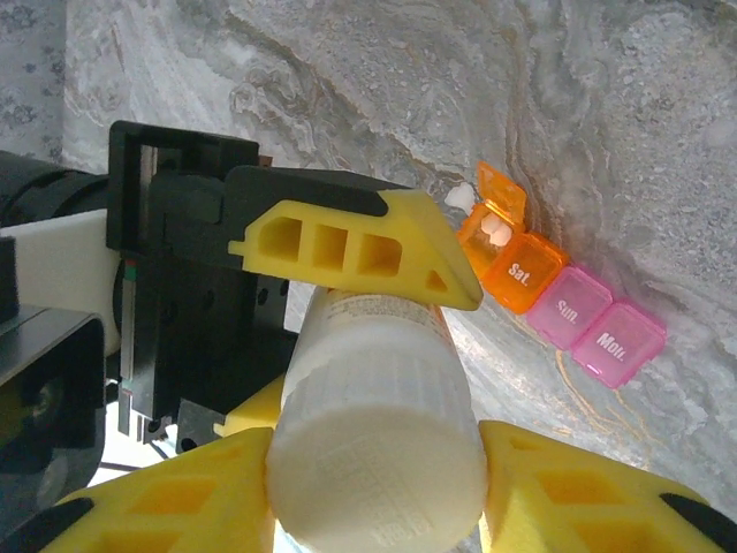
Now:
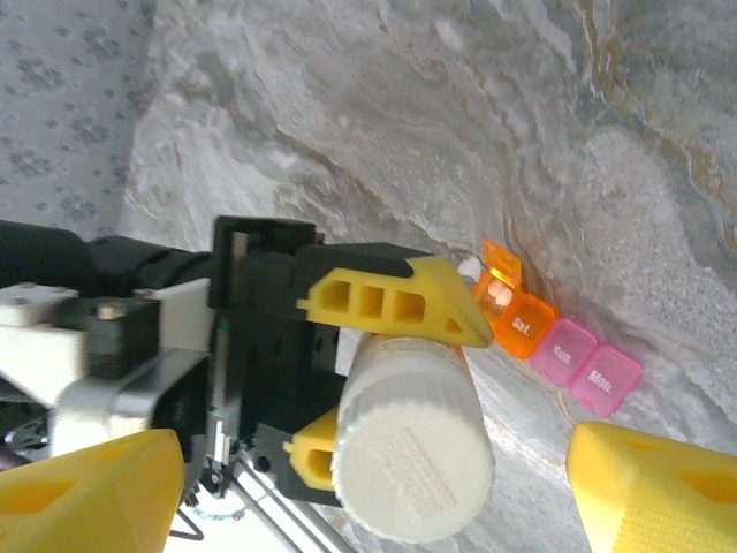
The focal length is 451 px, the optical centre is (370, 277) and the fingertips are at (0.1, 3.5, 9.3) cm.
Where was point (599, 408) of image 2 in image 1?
[605, 375]
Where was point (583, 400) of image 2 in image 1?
[587, 365]
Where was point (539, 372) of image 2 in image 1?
[537, 331]
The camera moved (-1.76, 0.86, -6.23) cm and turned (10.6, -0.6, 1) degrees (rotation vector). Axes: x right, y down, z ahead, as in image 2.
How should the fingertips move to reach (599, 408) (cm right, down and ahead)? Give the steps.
Same point in image 1: (605, 375)
Lens distortion: small
Corrected for the turn = (605, 375) rotated by (-10.6, 0.6, -1) degrees = (628, 463)
Shift in y = 463 − 408 = 55 px
Pixels from centre = 463 − 277 = 186 px
Depth = (focal length × move down − pixels from centre × move ahead) / shift = (451 × 0.86 − 186 × (-6.23)) / 55 = (387.86 − (-1158.78)) / 55 = 1546.64 / 55 = 28.1 cm
Right of the camera ≈ 14.4 cm
Down from the camera ≈ 8.3 cm
Offset = (right, down, depth) − fingertips = (14.4, 8.3, 28.1) − (0.1, 3.5, 9.3) = (14.3, 4.8, 18.8) cm
Between the fingers? no
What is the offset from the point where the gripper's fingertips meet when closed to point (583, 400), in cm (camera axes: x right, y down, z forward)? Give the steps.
Same point in image 1: (587, 365)
Lens distortion: small
Corrected for the turn = (587, 365) rotated by (-10.6, 0.6, -1) degrees = (607, 452)
Shift in y = 452 − 400 = 52 px
Pixels from centre = 452 − 277 = 175 px
Depth = (focal length × move down − pixels from centre × move ahead) / shift = (451 × 0.86 − 175 × (-6.23)) / 52 = (387.86 − (-1090.25)) / 52 = 1478.11 / 52 = 28.4 cm
Right of the camera ≈ 13.6 cm
Down from the camera ≈ 7.9 cm
Offset = (right, down, depth) − fingertips = (13.6, 7.9, 28.4) − (0.1, 3.5, 9.3) = (13.5, 4.4, 19.1) cm
Between the fingers? no
